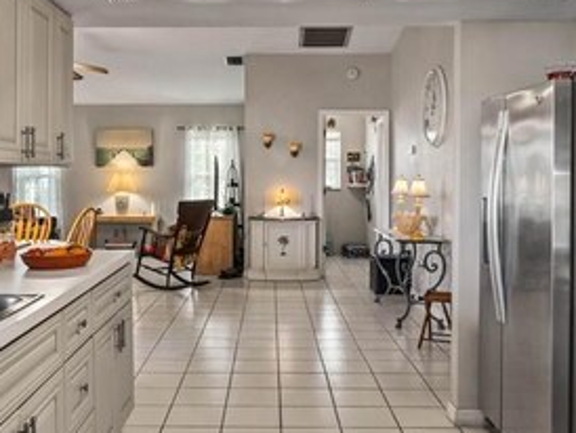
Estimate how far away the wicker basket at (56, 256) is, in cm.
268.4
